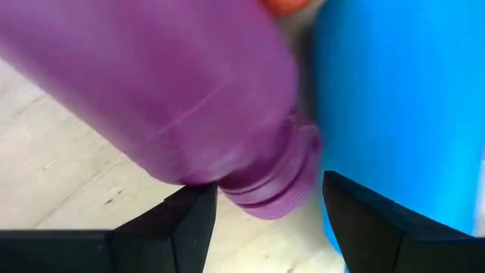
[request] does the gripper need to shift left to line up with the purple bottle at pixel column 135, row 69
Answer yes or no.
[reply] yes
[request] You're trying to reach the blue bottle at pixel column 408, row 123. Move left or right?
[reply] right
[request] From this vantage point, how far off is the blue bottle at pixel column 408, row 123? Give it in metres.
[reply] about 0.126 meters
